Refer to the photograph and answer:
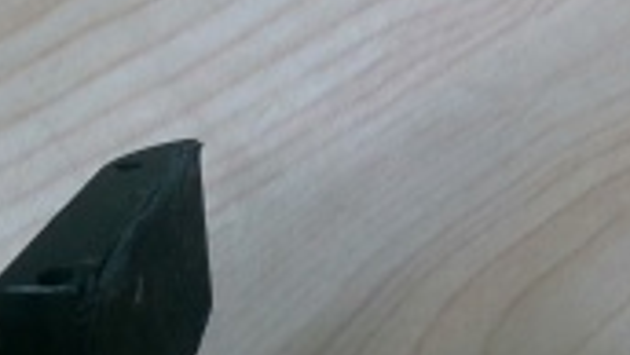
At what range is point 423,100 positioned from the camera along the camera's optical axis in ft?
0.457

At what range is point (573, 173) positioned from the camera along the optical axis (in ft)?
0.430

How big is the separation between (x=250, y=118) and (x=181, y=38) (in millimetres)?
21

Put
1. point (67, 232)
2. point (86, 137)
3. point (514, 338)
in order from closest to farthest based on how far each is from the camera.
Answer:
1. point (67, 232)
2. point (514, 338)
3. point (86, 137)

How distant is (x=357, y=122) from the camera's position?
5.46 inches

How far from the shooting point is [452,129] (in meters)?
0.136

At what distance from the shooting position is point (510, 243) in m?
0.127

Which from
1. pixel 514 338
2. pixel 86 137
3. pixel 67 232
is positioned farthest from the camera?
pixel 86 137

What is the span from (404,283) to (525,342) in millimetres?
21

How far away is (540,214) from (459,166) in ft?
0.051

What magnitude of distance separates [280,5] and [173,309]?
7.4 cm

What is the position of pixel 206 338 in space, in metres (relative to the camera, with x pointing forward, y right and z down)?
(0.125, -0.016, 0.025)

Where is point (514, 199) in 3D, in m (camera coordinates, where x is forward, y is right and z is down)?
(0.130, 0.033, 0.004)

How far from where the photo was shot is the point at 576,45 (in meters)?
0.142

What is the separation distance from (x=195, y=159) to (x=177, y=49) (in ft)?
0.160

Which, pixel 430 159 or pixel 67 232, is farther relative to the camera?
pixel 430 159

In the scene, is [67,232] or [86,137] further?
[86,137]

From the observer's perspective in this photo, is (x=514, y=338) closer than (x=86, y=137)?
Yes

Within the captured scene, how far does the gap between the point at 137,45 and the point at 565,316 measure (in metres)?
0.089

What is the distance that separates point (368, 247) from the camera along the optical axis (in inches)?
5.07

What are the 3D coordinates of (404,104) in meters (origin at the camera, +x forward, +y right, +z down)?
(0.139, 0.016, -0.013)

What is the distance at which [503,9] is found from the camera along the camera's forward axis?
5.74 inches

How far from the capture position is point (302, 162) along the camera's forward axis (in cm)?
13.6
